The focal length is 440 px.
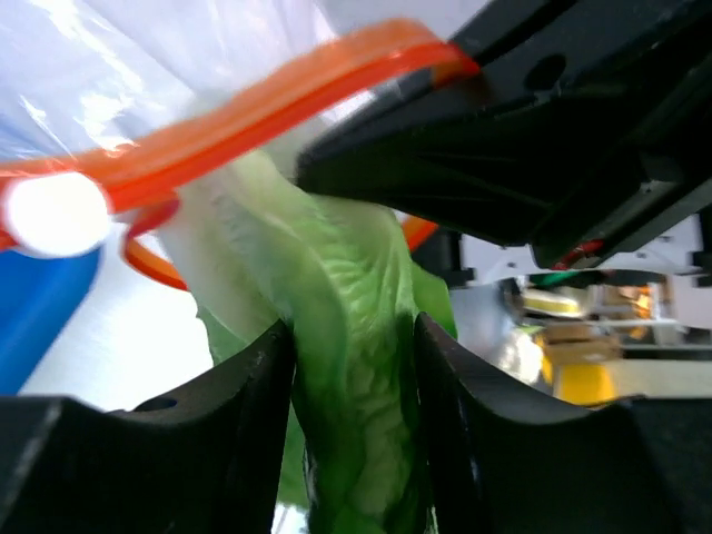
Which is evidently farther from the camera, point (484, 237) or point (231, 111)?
point (484, 237)

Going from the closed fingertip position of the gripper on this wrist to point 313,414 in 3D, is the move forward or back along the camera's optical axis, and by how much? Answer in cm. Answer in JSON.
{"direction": "back", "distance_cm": 2.2}

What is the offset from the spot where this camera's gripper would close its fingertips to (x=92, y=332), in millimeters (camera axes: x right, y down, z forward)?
(-179, 30, 148)

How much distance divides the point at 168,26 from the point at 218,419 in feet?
1.287

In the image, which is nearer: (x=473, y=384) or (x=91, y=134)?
(x=473, y=384)

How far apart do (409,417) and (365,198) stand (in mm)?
70

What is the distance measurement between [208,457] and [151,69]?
368 mm

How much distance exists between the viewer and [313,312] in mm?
127

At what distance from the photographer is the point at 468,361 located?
0.099 metres

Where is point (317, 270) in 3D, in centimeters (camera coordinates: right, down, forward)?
(-1.1, 0.2, 12.6)

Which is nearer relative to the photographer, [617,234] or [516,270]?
[617,234]

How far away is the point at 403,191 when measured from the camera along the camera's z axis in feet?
0.451

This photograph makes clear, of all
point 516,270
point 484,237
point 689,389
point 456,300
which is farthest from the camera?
point 689,389

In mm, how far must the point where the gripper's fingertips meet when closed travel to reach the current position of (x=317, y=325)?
25

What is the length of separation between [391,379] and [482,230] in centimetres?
5.7

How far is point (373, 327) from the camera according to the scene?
128 mm

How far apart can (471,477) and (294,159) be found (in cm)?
10.7

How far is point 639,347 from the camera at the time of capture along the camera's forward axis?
3.017m

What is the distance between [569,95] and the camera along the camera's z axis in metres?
0.096

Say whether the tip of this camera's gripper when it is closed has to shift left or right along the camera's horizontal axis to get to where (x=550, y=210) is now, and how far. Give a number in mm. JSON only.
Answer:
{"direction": "right", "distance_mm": 61}

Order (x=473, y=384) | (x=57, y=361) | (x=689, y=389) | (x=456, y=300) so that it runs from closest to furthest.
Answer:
(x=473, y=384) < (x=57, y=361) < (x=456, y=300) < (x=689, y=389)

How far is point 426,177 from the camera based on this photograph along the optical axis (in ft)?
0.424

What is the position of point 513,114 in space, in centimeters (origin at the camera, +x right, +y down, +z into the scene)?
(3.8, -3.6, 10.3)

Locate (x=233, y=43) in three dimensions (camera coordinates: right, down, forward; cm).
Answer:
(-11.7, -20.9, 41.4)

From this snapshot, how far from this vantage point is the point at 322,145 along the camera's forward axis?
13.6 cm

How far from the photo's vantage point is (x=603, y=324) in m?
3.077

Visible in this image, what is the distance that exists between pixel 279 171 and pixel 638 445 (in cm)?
12.3
